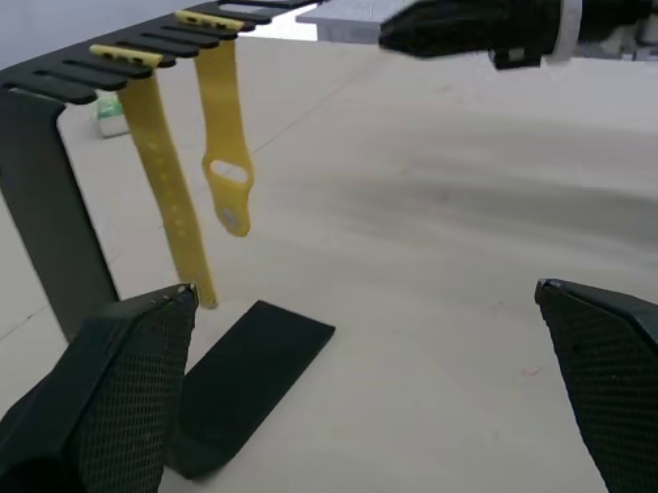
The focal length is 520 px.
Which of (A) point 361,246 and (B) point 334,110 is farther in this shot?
(B) point 334,110

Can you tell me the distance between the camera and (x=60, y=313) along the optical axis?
0.578 ft

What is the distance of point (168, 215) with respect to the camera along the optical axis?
19.4 cm

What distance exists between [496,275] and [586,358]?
0.776ft

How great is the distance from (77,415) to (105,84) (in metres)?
0.111

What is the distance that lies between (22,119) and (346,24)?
106.0cm

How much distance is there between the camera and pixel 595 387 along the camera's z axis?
8.2 centimetres

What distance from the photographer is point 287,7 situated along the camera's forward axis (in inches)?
7.96

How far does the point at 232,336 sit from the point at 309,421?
0.237 ft

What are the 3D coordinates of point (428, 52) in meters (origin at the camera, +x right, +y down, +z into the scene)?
(0.062, -0.122, 0.322)

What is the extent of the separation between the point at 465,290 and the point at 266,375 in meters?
0.127

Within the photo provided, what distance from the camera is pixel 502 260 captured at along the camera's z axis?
324mm

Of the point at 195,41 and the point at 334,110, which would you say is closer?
the point at 195,41

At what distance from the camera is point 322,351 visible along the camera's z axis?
0.277m

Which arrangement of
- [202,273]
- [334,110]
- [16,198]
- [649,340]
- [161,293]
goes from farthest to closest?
[334,110]
[202,273]
[16,198]
[161,293]
[649,340]

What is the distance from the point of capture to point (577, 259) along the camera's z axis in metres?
0.319

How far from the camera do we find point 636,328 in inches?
2.82

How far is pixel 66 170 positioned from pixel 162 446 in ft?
0.281

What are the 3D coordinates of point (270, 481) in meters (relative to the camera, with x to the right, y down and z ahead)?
(-0.026, 0.101, 0.218)

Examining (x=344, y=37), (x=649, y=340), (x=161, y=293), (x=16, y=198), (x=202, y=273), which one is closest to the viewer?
(x=649, y=340)

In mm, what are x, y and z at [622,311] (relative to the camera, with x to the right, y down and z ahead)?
(43, 10, 75)

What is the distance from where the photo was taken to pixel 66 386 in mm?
62

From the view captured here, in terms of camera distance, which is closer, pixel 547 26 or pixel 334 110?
pixel 547 26
